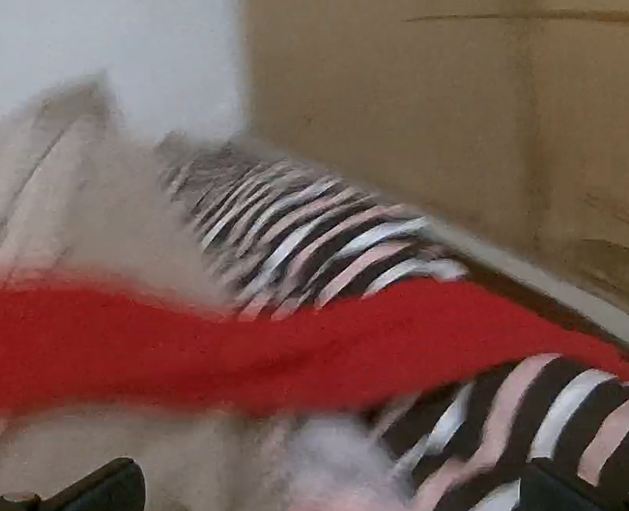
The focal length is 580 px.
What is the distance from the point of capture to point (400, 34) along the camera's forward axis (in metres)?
0.769

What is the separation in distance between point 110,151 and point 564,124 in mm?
465

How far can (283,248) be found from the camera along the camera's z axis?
0.471 m

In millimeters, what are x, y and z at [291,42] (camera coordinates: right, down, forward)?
(-47, -429, 1111)

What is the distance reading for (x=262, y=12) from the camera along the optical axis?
3.977ft

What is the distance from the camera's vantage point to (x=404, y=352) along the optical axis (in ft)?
0.995

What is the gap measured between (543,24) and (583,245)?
0.758 feet

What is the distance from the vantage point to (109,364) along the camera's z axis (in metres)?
0.275

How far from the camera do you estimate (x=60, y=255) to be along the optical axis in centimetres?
38.1

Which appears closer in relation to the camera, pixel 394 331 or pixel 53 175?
pixel 394 331

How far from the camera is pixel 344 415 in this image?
0.288 metres

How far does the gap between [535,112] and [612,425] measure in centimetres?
43.3

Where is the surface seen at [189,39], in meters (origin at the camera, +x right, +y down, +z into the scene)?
(-0.304, -0.534, 1.334)

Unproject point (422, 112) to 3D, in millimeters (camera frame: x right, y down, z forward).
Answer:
(144, -196, 764)

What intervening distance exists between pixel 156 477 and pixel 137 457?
0.048 feet

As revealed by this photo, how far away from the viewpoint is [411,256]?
418 mm

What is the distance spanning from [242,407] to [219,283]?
0.500 feet

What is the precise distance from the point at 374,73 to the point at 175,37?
685mm

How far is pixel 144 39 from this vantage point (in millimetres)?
1292

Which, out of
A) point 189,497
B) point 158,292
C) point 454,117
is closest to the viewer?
point 189,497

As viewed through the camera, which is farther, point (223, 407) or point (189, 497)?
point (223, 407)

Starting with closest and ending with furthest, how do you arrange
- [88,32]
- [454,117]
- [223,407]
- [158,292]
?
[223,407]
[158,292]
[454,117]
[88,32]

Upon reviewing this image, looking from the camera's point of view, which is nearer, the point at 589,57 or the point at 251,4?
the point at 589,57
